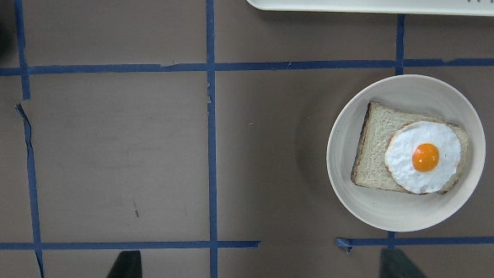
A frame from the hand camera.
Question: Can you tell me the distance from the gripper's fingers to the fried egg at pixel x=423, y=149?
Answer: About 39.7 centimeters.

